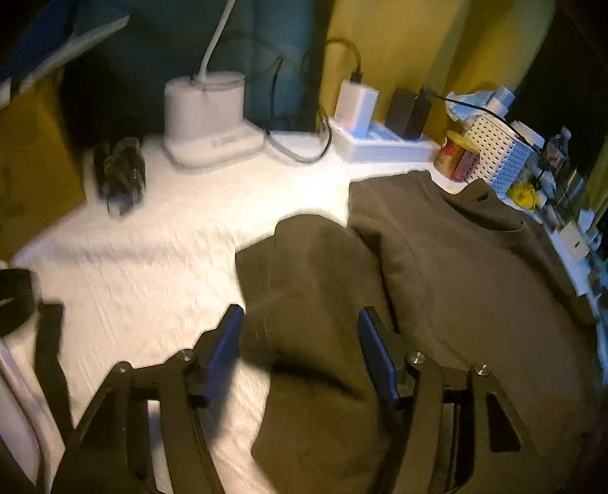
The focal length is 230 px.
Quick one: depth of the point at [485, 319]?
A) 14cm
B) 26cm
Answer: A) 14cm
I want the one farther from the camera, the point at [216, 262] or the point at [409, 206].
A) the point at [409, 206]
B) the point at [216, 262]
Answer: A) the point at [409, 206]
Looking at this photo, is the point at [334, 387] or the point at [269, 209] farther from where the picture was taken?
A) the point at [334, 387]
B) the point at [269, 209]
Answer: B) the point at [269, 209]
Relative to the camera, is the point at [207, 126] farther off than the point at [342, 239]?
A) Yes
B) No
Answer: A) Yes
